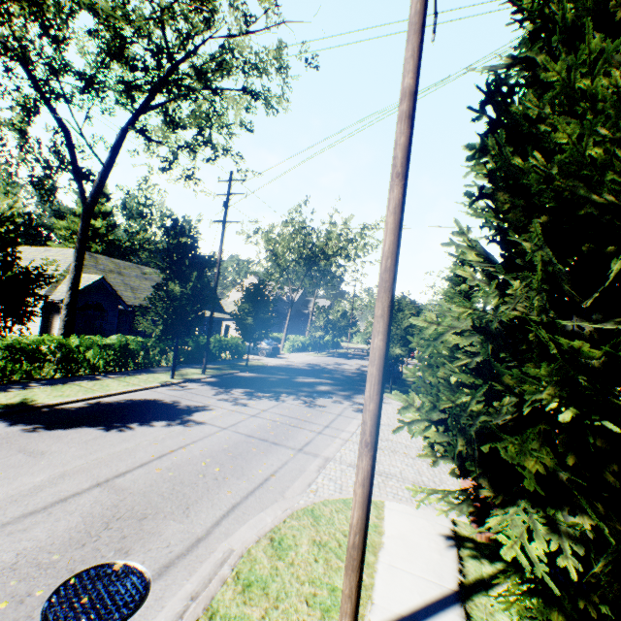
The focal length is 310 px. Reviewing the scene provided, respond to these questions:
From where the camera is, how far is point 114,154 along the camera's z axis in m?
16.4

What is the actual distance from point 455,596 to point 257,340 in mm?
19452

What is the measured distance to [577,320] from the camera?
4.30 meters

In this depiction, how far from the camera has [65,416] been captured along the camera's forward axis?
9.52 metres

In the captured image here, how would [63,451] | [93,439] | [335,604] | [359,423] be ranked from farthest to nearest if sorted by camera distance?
[359,423] > [93,439] > [63,451] > [335,604]

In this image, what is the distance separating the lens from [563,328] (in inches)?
172

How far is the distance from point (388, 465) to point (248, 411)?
5.80 metres

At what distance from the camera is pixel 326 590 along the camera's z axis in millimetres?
4312

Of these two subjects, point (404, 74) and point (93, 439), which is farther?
point (93, 439)

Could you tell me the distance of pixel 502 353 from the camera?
14.4 feet

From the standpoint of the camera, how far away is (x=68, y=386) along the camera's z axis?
12.3 m

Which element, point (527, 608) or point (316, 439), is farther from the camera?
point (316, 439)

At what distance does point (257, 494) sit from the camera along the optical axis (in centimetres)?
659

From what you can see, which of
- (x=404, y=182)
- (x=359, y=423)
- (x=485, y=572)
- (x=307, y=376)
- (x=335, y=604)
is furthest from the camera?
(x=307, y=376)

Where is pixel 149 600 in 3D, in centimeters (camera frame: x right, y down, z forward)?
(-204, 368, 394)

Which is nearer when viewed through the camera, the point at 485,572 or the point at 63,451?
the point at 485,572

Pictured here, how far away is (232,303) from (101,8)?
121ft

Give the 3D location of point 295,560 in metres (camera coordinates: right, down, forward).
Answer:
(-0.23, 3.85, 4.79)

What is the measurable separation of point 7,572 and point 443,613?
19.0 feet

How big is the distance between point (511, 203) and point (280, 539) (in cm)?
640

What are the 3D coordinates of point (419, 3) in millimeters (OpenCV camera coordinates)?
(1315, -3699, 3740)

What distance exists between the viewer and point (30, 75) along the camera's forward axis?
15133 millimetres

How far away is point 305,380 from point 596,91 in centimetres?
1860
